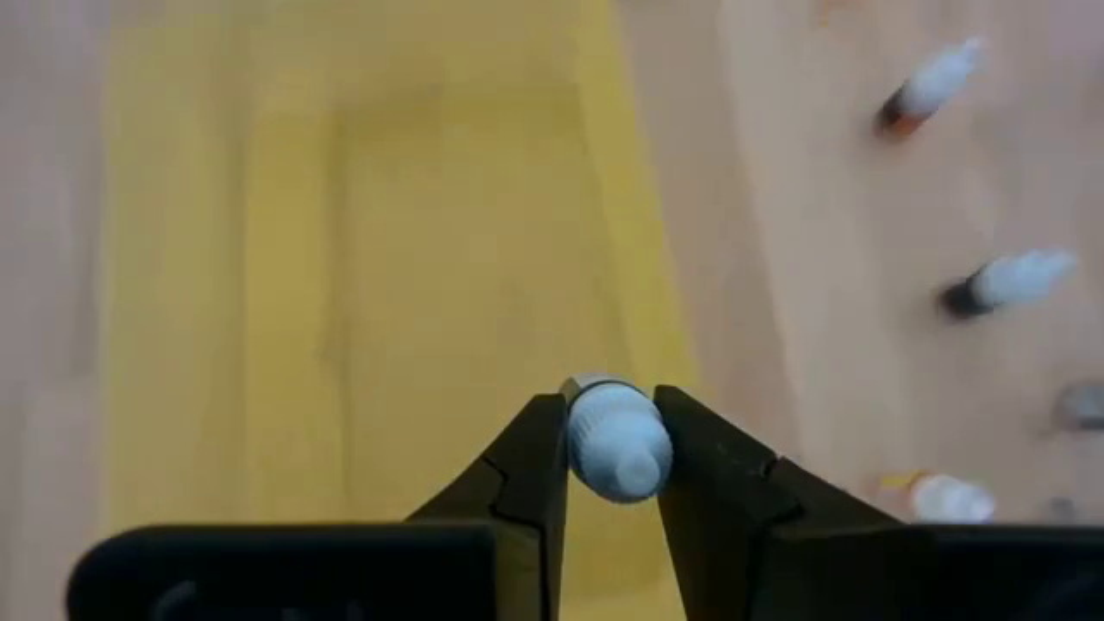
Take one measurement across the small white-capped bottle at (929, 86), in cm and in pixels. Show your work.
Physical size ~ 1.7 cm
Edges: (915, 72), (945, 101)
Size in the image = sqrt((945 - 915)**2 + (101 - 72)**2) = 42 px
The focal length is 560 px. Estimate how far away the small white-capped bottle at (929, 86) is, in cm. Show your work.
Distance = focal length * physical size / size in the image = 560 * 1.7 / 42 = 22.7 cm
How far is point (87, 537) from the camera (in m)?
0.22
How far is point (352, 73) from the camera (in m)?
0.26
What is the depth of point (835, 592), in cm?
4.7
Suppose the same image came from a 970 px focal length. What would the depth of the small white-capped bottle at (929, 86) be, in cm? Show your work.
Distance = focal length * physical size / size in the image = 970 * 1.7 / 42 = 39.3 cm
